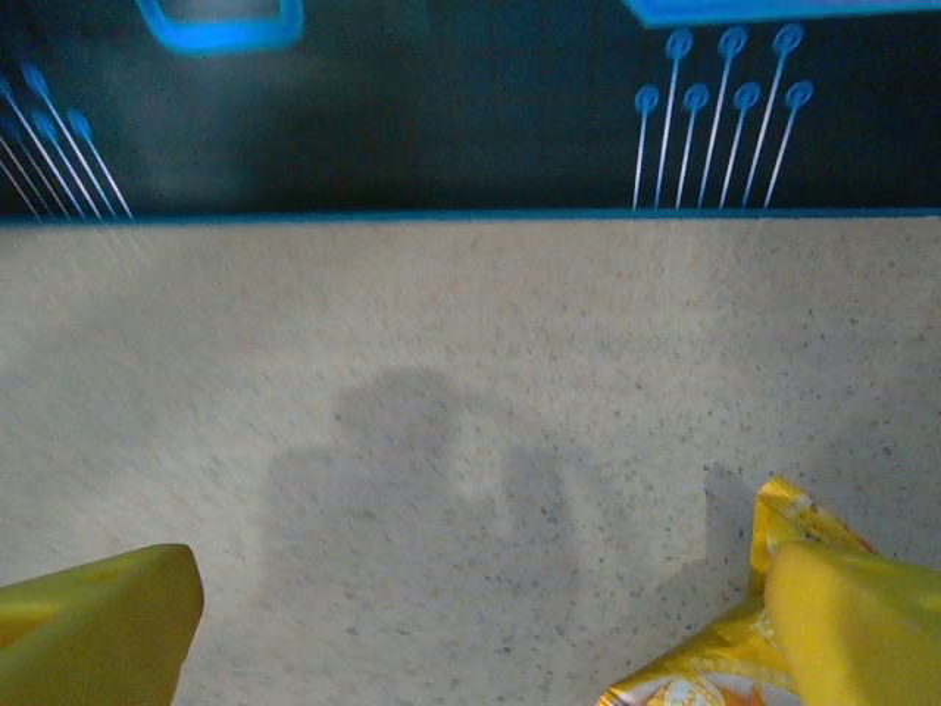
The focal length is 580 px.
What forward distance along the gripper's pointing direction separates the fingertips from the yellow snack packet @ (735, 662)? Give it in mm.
67 millimetres

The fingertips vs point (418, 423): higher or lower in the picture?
lower

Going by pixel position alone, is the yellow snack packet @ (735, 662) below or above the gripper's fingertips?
below

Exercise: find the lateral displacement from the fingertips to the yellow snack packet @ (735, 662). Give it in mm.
right by 92 millimetres

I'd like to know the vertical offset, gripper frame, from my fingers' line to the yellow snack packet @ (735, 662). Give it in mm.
down by 115 millimetres

